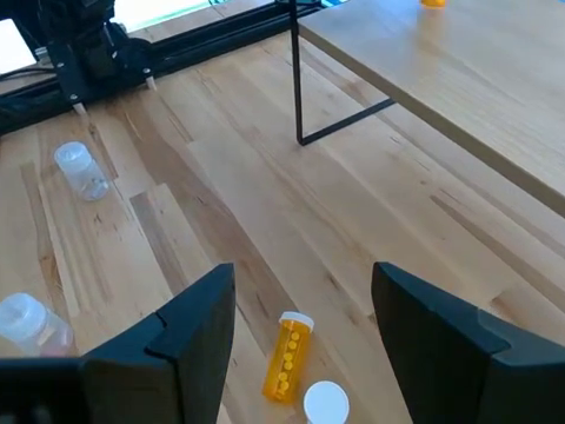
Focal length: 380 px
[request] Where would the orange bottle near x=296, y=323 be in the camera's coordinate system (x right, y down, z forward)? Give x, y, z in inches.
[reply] (0.7, 3.3, 11.7)
